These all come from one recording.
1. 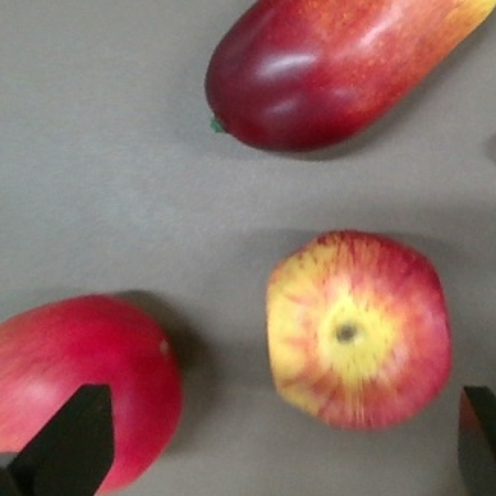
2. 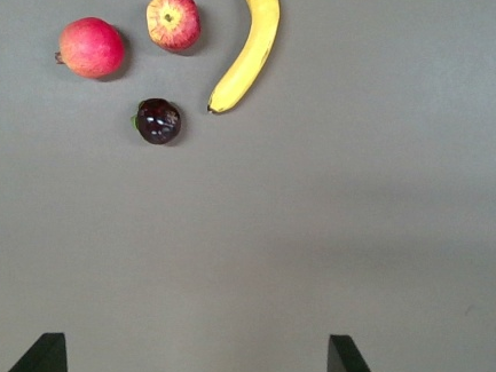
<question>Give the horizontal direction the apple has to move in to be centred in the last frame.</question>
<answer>Right.</answer>
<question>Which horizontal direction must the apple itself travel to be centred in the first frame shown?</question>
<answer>Left.</answer>
